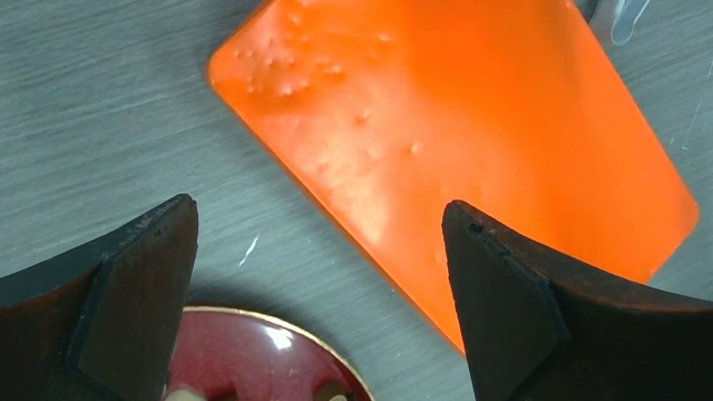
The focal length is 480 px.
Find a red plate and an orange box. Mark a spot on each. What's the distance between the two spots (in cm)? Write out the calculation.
Red plate: pixel (245, 357), depth: about 33.3 cm
Orange box: pixel (416, 75), depth: about 26.9 cm
Offset in the image plane: about 21.4 cm
Depth offset = 33.3 - 26.9 = 6.4 cm
Distance = sqrt(offset in the image plane^2 + depth offset^2) = sqrt(21.4^2 + 6.4^2) = 22.3 cm
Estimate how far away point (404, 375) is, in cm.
37.5
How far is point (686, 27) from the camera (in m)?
0.411
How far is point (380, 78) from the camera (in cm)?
26.3
